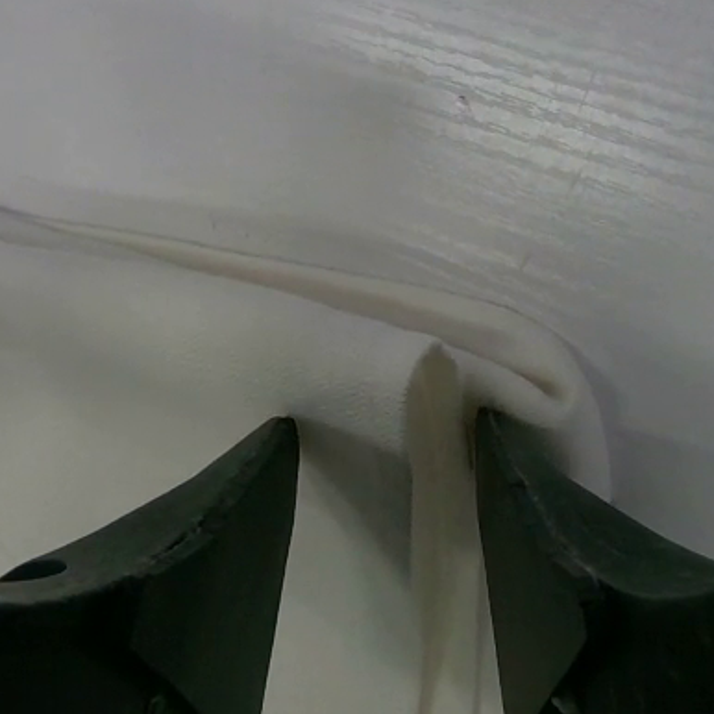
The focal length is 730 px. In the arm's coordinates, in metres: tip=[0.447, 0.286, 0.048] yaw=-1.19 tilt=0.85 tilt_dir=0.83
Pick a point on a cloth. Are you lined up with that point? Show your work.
Cloth: at (47, 357)
Where the gripper would land if it went straight down: (393, 424)
Error right in the picture ~ -0.106 m
Error up in the picture ~ 0.008 m
Picture right, in the arm's axes = (cos(yaw), sin(yaw)) = (cos(-1.19), sin(-1.19)) = (0.372, -0.928)
Picture up, in the arm's axes = (-sin(yaw), cos(yaw)) = (0.928, 0.372)
Move = error right * picture right + error up * picture up = -0.106 * (0.372, -0.928) + 0.008 * (0.928, 0.372) = (-0.032, 0.101) m
Goal = tip + move = (0.447, 0.286) + (-0.032, 0.101) = (0.415, 0.387) m
Distance to move = sqrt((-0.032)**2 + 0.101**2) = 0.106 m
Lined up (within 0.02 m)? 0.106 >= 0.02, so no
